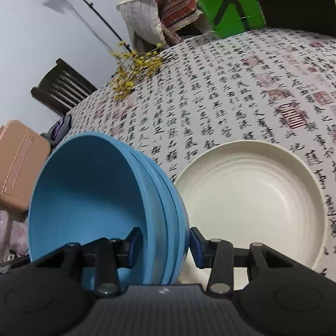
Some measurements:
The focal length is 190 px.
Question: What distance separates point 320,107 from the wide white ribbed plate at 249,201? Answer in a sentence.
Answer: The distance from point 320,107 to the wide white ribbed plate at 249,201 is 22.9 centimetres.

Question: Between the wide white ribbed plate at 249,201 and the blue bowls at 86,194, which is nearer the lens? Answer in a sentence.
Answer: Comparing how far the blue bowls at 86,194 and the wide white ribbed plate at 249,201 are from the camera, the nearer is the blue bowls.

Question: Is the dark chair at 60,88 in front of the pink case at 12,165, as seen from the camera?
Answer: No.

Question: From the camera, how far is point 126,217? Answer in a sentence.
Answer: The picture puts point 126,217 at a depth of 17.1 centimetres.

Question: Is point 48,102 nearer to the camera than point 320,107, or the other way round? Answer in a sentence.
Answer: Looking at point 320,107 and point 48,102, the camera sits closer to point 320,107.

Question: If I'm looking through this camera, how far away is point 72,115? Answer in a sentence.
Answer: Point 72,115 has a depth from the camera of 79.3 centimetres.

